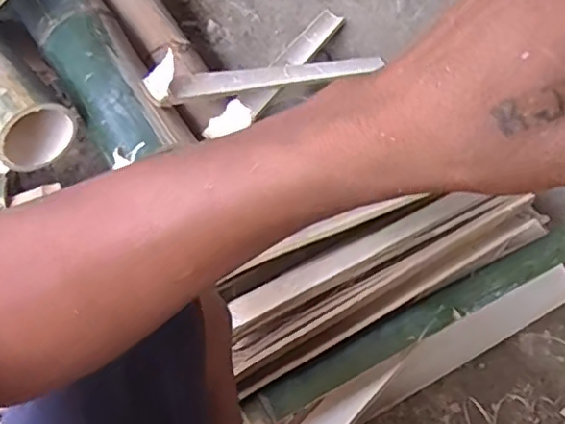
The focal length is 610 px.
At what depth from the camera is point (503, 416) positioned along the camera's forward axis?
734mm

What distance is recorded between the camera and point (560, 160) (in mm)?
181

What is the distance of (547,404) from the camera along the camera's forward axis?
2.449ft

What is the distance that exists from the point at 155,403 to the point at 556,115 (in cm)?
25.5

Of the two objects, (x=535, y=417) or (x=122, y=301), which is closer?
(x=122, y=301)

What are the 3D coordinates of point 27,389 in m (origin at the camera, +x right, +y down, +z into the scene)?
(-0.111, 0.078, 0.268)

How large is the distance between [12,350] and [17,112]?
502 millimetres

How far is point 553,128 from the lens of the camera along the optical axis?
0.178 meters

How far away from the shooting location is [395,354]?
0.672 metres

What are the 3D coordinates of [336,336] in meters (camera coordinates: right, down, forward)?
(0.060, 0.137, 0.669)

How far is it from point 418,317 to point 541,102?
54.2cm

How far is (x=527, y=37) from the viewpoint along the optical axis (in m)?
0.171

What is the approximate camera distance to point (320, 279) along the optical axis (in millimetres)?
671

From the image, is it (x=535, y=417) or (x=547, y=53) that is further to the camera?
(x=535, y=417)

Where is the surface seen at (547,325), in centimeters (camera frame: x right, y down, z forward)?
(35.0, 15.0, 79.7)

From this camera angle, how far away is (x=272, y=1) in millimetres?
1164

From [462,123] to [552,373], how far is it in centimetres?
68.9

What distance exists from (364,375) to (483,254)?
219 mm

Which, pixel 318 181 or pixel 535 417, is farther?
pixel 535 417

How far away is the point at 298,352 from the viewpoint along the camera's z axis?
651mm

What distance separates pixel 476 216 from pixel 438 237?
0.061 m

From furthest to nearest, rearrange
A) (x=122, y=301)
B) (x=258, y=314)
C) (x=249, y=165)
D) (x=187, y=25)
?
(x=187, y=25), (x=258, y=314), (x=122, y=301), (x=249, y=165)

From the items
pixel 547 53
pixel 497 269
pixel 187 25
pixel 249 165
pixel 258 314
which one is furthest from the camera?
pixel 187 25
